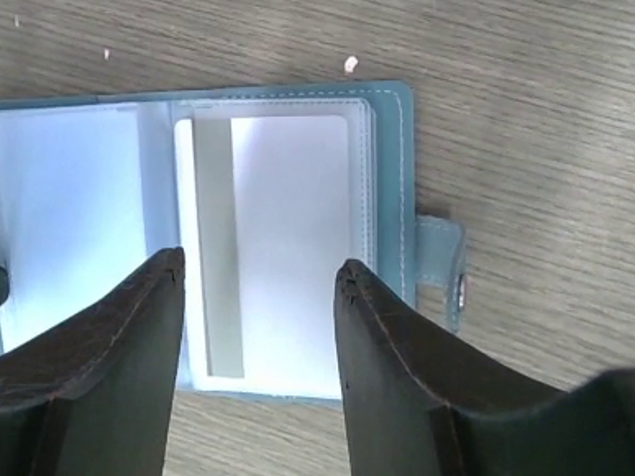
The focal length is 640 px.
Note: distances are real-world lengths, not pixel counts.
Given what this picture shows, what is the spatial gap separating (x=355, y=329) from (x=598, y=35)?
12.0 cm

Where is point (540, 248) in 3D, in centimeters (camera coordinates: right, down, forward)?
(6.6, 0.3, 19.7)

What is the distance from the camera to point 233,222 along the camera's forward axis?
201mm

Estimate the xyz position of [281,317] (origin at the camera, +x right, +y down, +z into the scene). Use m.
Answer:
(-0.012, 0.025, 0.209)

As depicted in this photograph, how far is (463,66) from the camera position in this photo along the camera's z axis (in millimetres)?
187

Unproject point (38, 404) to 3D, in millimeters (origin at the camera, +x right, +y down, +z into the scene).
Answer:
(-27, 16, 61)

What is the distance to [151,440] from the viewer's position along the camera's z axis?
11.2cm

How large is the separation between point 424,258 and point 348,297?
0.269 feet

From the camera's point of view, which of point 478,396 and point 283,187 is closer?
point 478,396

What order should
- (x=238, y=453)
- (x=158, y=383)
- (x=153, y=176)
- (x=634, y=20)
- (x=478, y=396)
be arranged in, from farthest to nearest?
(x=238, y=453) > (x=153, y=176) > (x=634, y=20) > (x=158, y=383) > (x=478, y=396)

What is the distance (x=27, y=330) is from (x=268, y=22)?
134 mm

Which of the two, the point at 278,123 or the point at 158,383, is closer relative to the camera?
the point at 158,383

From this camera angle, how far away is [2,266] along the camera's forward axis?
0.693ft

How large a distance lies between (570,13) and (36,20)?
0.166 meters

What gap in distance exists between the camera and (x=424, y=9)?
0.185 m

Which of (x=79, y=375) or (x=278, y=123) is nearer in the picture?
(x=79, y=375)

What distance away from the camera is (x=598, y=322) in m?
0.200

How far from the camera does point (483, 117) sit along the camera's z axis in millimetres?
190

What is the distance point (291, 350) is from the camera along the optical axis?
0.698 feet

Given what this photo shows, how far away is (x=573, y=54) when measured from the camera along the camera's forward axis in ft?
0.598

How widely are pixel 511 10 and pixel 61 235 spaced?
0.509ft

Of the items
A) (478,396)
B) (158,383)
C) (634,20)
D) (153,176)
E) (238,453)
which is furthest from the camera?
(238,453)
